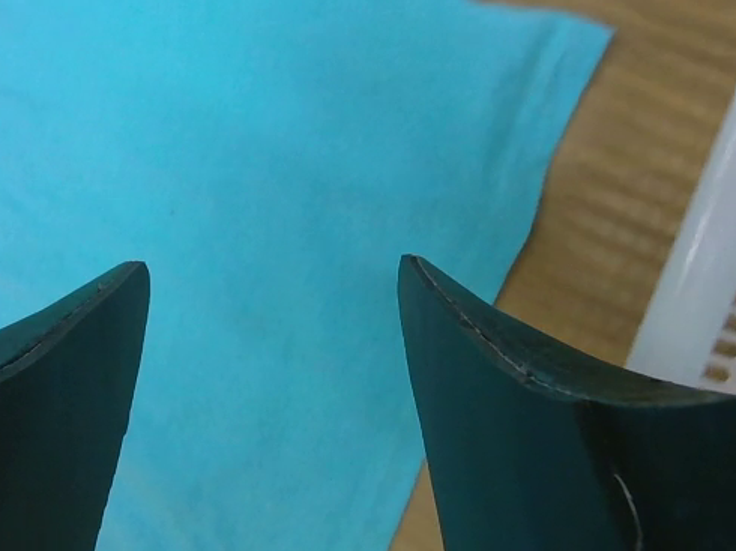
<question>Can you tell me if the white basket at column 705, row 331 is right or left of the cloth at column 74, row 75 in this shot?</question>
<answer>right</answer>
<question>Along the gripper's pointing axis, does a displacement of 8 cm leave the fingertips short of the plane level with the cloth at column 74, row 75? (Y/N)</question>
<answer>Y</answer>
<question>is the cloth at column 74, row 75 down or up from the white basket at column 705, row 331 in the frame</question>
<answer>up</answer>
